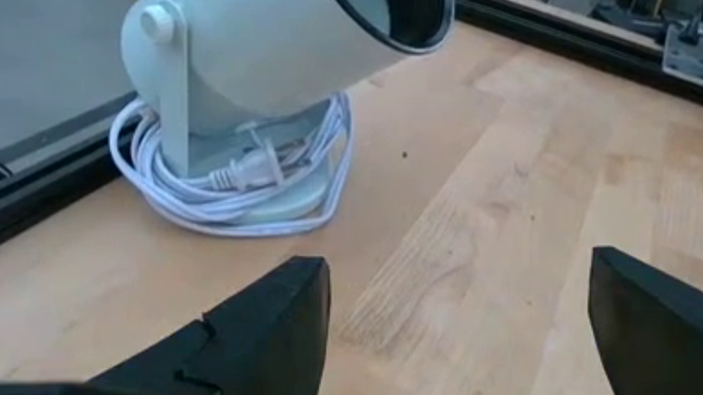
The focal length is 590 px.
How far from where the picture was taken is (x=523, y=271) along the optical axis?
1.088 ft

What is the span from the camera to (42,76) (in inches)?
77.55

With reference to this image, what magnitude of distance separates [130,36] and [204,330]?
0.258 metres

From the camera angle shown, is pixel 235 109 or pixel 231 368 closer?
pixel 231 368

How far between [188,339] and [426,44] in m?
0.217

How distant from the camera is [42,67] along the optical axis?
2.010 m

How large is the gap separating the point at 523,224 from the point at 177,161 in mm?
210

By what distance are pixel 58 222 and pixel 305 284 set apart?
264 mm

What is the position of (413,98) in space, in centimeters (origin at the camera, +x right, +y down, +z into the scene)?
(5.2, -8.3, 48.0)

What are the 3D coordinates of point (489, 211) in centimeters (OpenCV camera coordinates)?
(8.9, 0.9, 37.2)

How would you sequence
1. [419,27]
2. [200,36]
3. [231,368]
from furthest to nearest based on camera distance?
[419,27] > [200,36] > [231,368]

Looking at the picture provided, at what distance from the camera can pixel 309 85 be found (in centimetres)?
27.6

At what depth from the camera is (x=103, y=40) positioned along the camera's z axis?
222.7cm

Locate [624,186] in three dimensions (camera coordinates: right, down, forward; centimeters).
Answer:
(20.4, -0.8, 41.9)

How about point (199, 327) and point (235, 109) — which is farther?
point (235, 109)

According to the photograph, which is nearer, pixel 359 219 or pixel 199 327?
pixel 199 327

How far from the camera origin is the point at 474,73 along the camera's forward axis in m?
0.540

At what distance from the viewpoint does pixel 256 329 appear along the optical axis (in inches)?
2.89

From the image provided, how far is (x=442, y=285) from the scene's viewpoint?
314mm

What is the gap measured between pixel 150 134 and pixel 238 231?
0.070 m

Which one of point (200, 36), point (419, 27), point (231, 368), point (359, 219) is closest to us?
point (231, 368)

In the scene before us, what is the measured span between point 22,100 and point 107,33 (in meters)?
0.545

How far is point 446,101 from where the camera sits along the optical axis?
0.483 m
